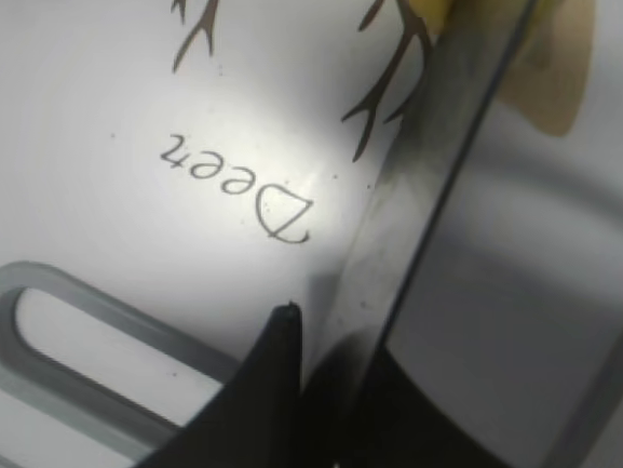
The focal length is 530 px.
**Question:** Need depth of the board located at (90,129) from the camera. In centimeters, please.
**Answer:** roughly 14.5 cm

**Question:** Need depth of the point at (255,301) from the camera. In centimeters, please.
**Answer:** roughly 14.9 cm

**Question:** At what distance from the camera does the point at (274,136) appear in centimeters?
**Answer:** roughly 14.0 cm

